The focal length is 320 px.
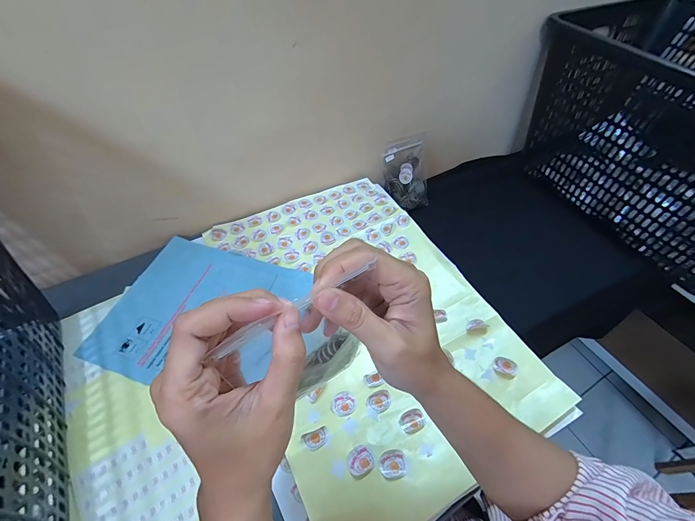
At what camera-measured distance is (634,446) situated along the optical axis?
1239 millimetres

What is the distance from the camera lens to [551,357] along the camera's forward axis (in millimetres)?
1521

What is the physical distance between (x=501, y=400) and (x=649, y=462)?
138.5cm

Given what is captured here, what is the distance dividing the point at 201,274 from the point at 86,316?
0.520 feet

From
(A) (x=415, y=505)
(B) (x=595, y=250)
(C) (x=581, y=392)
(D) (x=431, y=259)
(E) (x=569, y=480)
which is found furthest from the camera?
(C) (x=581, y=392)

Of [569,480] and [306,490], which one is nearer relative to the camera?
[569,480]

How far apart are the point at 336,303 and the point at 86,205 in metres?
0.44

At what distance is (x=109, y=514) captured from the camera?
0.32 m

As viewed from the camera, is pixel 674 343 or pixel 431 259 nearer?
pixel 431 259

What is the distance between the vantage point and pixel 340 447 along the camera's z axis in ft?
1.12

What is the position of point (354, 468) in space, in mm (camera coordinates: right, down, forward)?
(7, 211, 329)

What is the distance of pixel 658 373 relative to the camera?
1.34 m

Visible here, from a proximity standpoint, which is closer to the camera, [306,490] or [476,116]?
[306,490]

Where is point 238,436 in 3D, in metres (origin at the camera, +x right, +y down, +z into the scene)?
(-0.051, 0.083, 0.153)

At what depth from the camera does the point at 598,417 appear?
130.6 cm

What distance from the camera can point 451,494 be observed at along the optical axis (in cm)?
31.5

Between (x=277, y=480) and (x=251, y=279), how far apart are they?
0.839ft

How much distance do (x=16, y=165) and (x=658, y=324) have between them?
194.7 cm

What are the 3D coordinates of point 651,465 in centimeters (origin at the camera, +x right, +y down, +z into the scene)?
(113.2, 76.6, 120.6)

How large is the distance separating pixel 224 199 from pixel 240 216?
0.134 ft

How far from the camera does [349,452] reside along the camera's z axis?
1.108ft

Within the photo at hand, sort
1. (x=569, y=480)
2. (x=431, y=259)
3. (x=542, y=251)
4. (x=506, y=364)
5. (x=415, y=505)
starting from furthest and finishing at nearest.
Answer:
(x=542, y=251)
(x=431, y=259)
(x=506, y=364)
(x=415, y=505)
(x=569, y=480)

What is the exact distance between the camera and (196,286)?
0.47 meters
